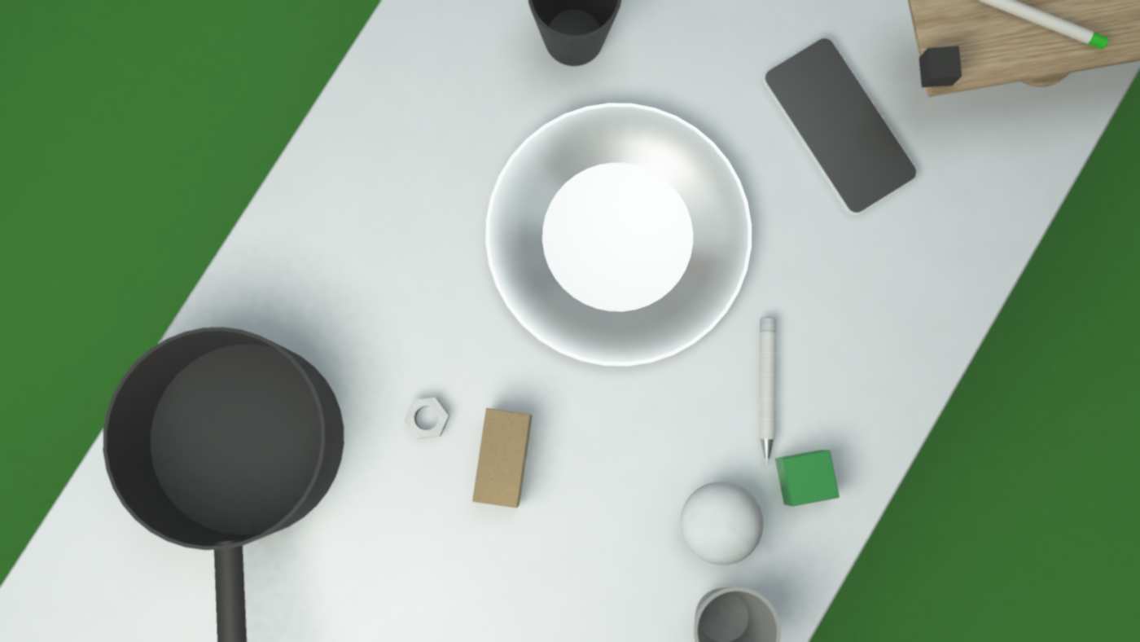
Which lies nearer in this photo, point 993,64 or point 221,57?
point 993,64

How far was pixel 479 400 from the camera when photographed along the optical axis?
103.0 cm

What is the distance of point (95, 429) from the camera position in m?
1.709

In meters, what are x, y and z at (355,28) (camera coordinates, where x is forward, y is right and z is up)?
(1.771, -0.311, 0.425)

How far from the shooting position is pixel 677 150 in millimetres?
1039

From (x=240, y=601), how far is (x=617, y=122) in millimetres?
492

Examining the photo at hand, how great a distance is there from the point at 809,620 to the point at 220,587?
474 mm

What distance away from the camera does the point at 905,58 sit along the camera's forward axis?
1062mm

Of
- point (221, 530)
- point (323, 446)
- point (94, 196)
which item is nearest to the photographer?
point (323, 446)

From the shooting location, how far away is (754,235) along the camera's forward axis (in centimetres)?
104.5

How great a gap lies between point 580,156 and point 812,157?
198 millimetres

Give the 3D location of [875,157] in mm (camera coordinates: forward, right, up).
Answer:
(1044, 262, 140)

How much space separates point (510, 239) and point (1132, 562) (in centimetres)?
113.7

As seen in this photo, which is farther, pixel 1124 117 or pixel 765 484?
pixel 1124 117

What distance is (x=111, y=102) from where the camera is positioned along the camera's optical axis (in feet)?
5.768

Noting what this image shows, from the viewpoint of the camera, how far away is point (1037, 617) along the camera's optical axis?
1686 mm

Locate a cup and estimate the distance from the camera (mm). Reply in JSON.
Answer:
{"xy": [735, 617], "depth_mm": 1008}

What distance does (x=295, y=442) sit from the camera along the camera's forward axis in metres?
1.022

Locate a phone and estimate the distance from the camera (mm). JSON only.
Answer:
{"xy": [839, 126], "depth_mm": 1047}
